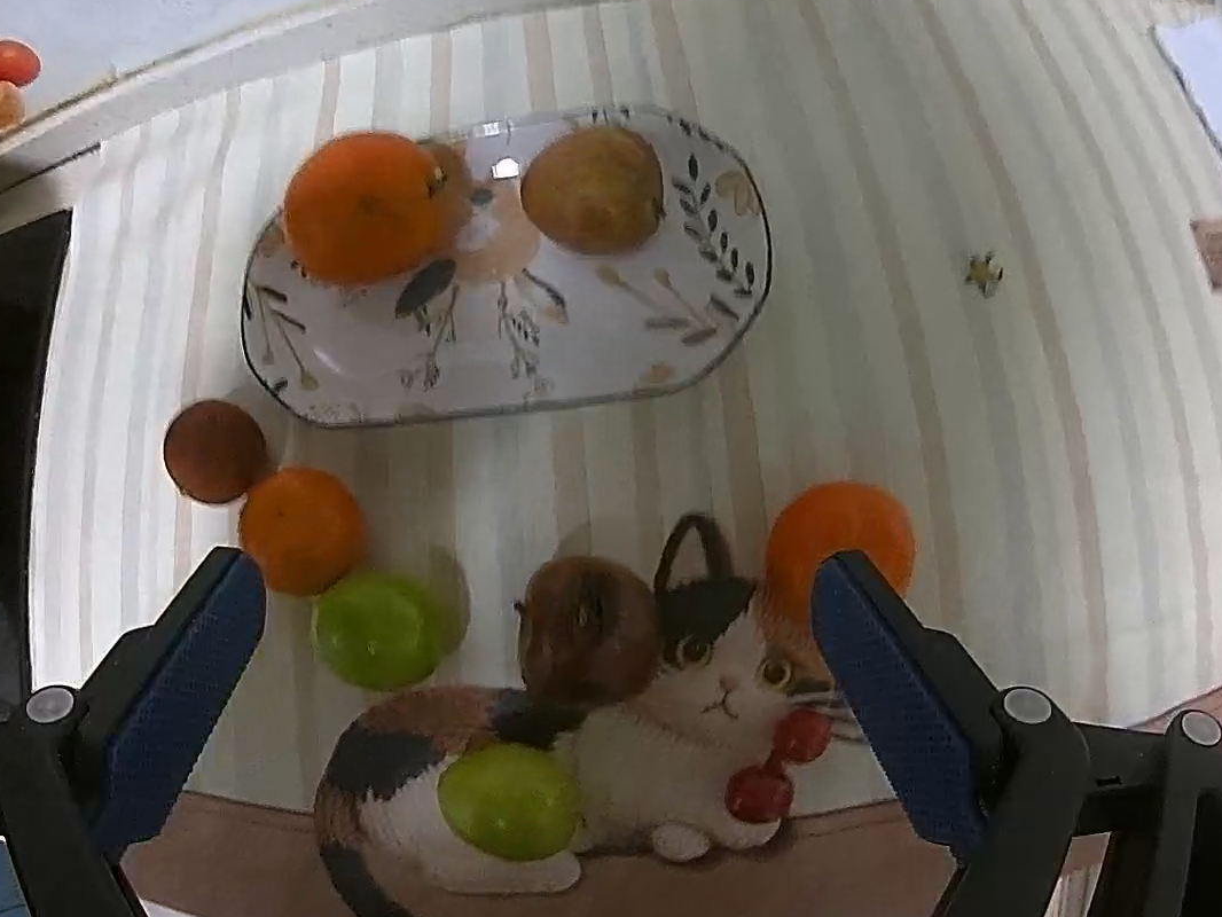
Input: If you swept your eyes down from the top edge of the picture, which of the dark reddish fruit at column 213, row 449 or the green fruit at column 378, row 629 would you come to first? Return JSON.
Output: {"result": "the dark reddish fruit"}
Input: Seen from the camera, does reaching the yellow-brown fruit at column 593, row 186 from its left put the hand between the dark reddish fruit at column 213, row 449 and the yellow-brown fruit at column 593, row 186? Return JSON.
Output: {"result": "yes"}
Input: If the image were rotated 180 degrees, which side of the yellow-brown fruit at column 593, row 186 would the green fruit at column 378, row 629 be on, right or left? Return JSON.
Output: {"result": "right"}
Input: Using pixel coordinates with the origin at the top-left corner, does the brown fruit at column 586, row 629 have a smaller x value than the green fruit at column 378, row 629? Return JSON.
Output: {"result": "no"}
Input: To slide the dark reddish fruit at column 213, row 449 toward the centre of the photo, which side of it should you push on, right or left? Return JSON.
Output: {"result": "left"}
